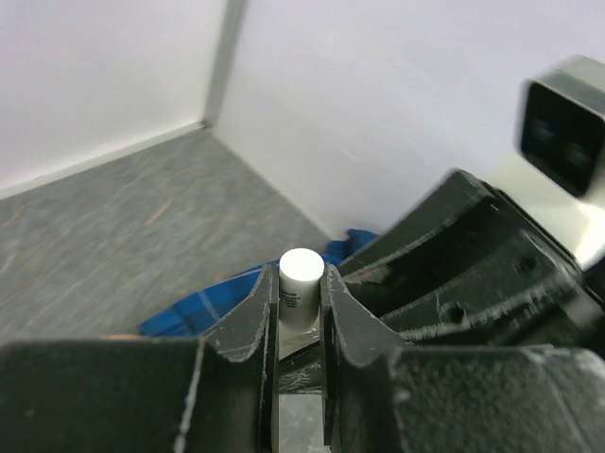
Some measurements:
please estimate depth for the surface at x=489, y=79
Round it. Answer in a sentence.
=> It's roughly 57 cm from the lens.
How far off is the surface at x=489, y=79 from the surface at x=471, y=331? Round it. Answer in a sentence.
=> They're about 55 cm apart.
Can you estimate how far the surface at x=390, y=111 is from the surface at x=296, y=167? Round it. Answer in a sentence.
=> I'd say 26 cm.
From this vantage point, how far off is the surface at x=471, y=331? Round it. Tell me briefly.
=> 14 cm or so.
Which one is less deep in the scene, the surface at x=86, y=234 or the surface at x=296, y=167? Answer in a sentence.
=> I'd say the surface at x=86, y=234.
